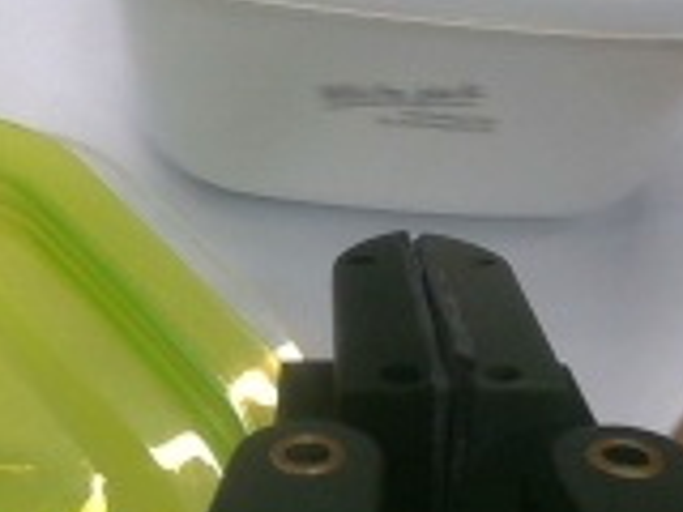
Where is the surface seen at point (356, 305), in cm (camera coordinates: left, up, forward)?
(-0.2, -0.6, 10.2)

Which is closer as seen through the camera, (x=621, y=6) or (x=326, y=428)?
(x=326, y=428)

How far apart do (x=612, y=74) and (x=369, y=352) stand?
0.074 m

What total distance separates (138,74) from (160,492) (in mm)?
73

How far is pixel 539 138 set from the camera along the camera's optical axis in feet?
0.512

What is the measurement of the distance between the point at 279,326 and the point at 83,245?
3.9 centimetres

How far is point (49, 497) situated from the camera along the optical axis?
13.9cm

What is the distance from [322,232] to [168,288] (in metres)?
0.034

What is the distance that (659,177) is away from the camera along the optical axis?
7.89 inches

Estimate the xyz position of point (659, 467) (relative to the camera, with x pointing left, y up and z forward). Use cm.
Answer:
(-2.6, -1.7, 7.5)

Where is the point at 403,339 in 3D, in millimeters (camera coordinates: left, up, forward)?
(-6, -9, 94)

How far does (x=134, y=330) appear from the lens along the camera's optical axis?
162 mm

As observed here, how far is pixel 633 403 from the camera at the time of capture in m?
0.169

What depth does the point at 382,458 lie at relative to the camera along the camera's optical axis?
0.275 feet

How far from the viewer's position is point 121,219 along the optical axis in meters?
0.172

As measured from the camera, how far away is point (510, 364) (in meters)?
0.088

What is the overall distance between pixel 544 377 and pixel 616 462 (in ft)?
0.036

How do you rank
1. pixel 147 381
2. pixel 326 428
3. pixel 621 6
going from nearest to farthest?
pixel 326 428 → pixel 621 6 → pixel 147 381

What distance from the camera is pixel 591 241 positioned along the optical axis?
18.8 cm

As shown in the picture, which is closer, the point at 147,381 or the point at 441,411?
the point at 441,411

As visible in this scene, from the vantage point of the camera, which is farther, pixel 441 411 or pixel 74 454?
pixel 74 454

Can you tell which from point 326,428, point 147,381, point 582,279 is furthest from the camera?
point 582,279

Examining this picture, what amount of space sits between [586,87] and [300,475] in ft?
0.304
